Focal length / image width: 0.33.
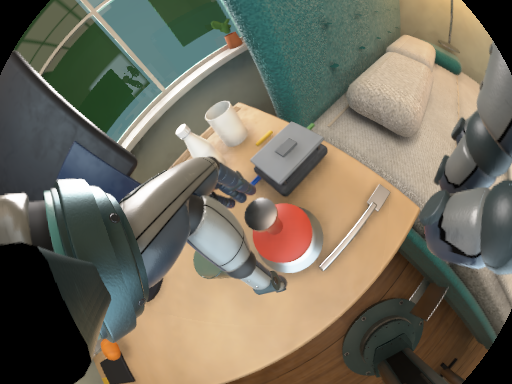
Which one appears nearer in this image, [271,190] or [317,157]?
[317,157]

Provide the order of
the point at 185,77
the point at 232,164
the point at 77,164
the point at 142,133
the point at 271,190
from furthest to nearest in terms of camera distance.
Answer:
the point at 185,77
the point at 142,133
the point at 232,164
the point at 271,190
the point at 77,164

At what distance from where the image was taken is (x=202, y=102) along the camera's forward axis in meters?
0.96

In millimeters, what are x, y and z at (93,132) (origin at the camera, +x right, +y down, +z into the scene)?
(-265, -97, 173)

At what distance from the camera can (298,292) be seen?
25.8cm

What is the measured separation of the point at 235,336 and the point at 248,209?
288 millimetres

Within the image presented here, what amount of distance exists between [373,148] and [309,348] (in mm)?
1126

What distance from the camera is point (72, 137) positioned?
14.5 cm

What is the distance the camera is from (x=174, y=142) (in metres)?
1.01

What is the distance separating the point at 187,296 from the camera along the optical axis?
327 mm

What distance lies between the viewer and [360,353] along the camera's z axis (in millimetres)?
497

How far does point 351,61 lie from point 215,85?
0.83 metres

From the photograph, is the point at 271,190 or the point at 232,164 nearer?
the point at 271,190

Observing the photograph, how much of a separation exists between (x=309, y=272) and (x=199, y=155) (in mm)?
337

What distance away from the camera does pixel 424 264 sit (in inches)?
17.40

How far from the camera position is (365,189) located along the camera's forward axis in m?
0.29

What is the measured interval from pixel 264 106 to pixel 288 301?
138.2 cm

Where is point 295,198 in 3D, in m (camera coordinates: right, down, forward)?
(0.080, 0.013, 0.337)

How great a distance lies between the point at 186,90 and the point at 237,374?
3.758ft

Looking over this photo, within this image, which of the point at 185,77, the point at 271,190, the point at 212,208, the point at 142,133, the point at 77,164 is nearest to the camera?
the point at 212,208

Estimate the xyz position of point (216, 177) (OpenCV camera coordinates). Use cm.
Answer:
(-2.7, -1.0, 11.3)

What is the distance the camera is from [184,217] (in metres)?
0.07

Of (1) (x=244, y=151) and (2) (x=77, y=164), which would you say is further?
(1) (x=244, y=151)
